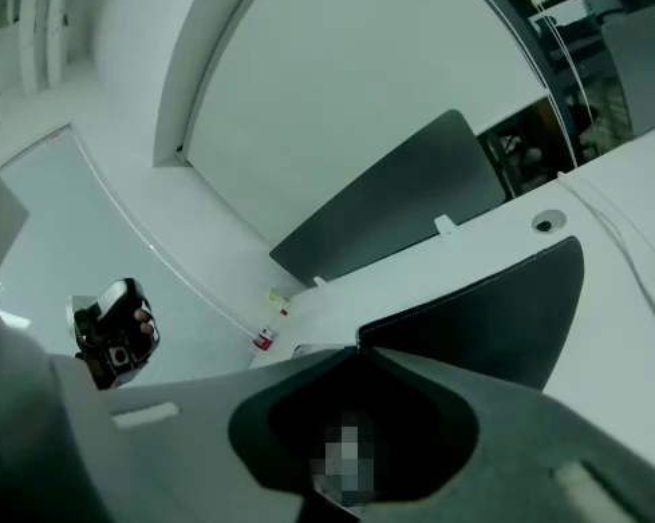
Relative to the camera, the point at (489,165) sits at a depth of 30 centimetres.
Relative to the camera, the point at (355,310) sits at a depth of 52 centimetres.
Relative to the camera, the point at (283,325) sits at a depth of 83 centimetres.
